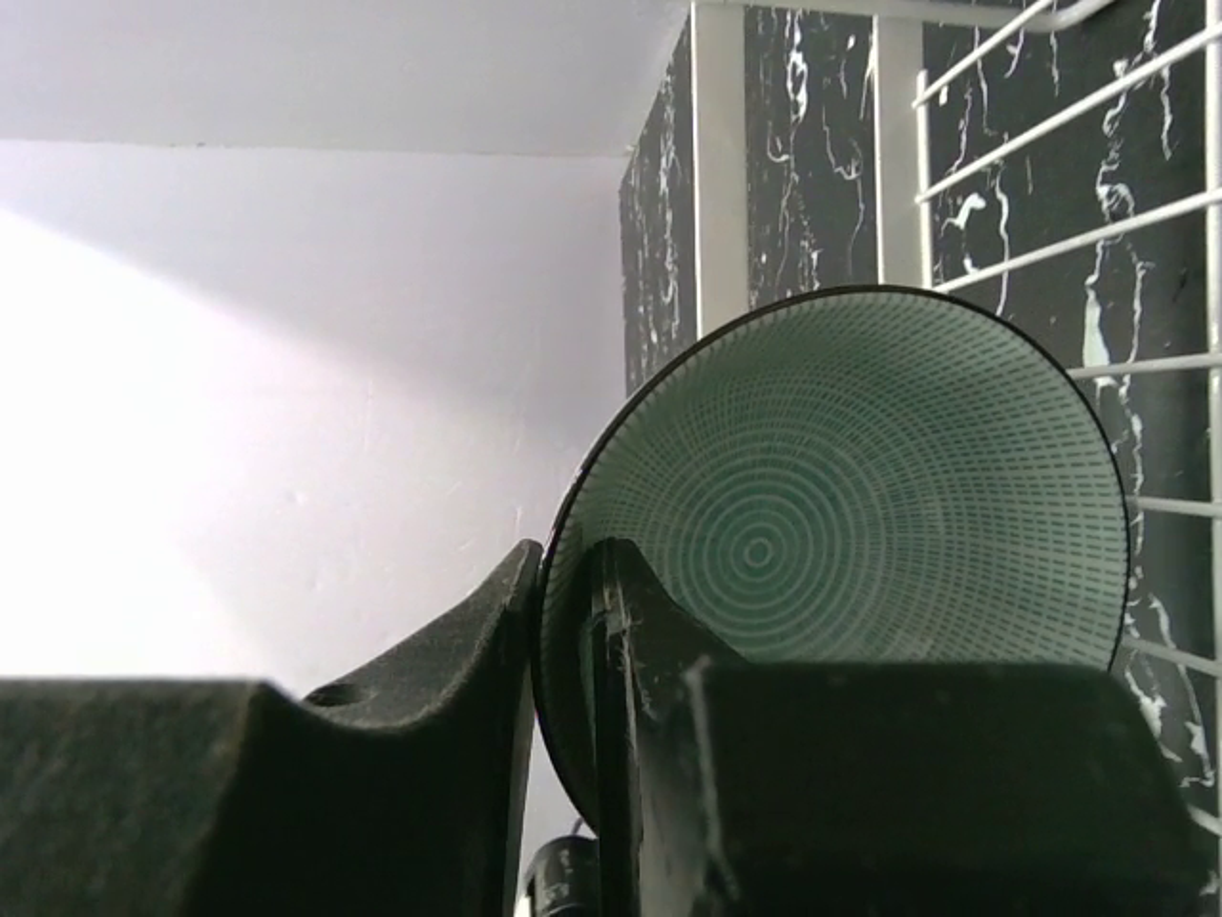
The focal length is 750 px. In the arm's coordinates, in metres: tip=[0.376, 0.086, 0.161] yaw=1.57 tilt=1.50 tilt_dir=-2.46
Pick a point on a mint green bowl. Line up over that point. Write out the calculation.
Mint green bowl: at (841, 518)
Where the gripper would land: (951, 544)
Offset right in the image ~ -0.011 m
Offset up in the image ~ 0.005 m
Image right, in the arm's axes = (cos(yaw), sin(yaw)) = (cos(1.57), sin(1.57)) = (0.001, 1.000)
Image up, in the arm's axes = (-sin(yaw), cos(yaw)) = (-1.000, 0.001)
Move = offset right * image right + offset up * image up = -0.011 * (0.001, 1.000) + 0.005 * (-1.000, 0.001) = (-0.005, -0.011) m
Target = tip + move = (0.376, 0.086) + (-0.005, -0.011) = (0.371, 0.075) m
Distance to move = sqrt((-0.005)**2 + (-0.011)**2) = 0.012 m
Lined up already (within 0.02 m)? 0.012 < 0.02, so yes
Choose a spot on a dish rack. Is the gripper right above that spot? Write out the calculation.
Dish rack: at (720, 191)
Where the gripper would land: (951, 544)
Offset right in the image ~ -0.043 m
Offset up in the image ~ 0.089 m
Image right, in the arm's axes = (cos(yaw), sin(yaw)) = (cos(1.57), sin(1.57)) = (0.001, 1.000)
Image up, in the arm's axes = (-sin(yaw), cos(yaw)) = (-1.000, 0.001)
Move = offset right * image right + offset up * image up = -0.043 * (0.001, 1.000) + 0.089 * (-1.000, 0.001) = (-0.089, -0.043) m
Target = tip + move = (0.376, 0.086) + (-0.089, -0.043) = (0.287, 0.043) m
Distance to move = sqrt((-0.089)**2 + (-0.043)**2) = 0.099 m
Lined up (within 0.02 m)? 0.099 >= 0.02, so no
